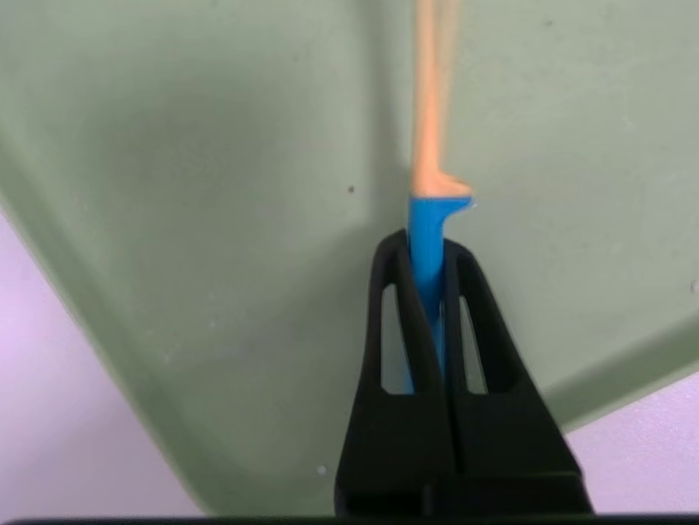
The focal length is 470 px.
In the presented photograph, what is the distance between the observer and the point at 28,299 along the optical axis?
6.31 inches

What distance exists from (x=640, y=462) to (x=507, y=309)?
6.2cm

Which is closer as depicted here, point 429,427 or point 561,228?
point 429,427

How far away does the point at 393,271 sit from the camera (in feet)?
0.37

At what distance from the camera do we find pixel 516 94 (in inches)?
4.69

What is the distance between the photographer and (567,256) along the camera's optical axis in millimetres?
123

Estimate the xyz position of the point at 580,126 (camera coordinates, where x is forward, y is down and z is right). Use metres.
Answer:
(0.117, -0.035, 0.060)

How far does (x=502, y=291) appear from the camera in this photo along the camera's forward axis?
0.418 feet

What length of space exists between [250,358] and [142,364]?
36mm

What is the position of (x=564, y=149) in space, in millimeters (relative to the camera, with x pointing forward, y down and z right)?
(119, -30, 57)

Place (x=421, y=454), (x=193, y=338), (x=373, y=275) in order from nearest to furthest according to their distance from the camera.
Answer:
1. (x=421, y=454)
2. (x=373, y=275)
3. (x=193, y=338)

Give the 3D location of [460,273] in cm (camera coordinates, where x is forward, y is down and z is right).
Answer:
(11.0, 0.2, 2.7)

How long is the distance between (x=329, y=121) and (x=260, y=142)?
2.1 centimetres

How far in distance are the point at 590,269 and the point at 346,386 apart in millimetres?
77

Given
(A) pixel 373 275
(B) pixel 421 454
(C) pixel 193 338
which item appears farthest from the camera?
(C) pixel 193 338

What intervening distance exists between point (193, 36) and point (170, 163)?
36mm

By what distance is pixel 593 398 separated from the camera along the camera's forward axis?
4.94 inches

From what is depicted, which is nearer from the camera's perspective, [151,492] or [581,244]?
[581,244]

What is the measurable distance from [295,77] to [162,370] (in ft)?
0.32

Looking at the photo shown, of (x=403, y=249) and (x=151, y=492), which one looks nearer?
(x=403, y=249)

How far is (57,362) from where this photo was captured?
162mm

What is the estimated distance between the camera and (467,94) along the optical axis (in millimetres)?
121

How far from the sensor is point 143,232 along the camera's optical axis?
0.476ft
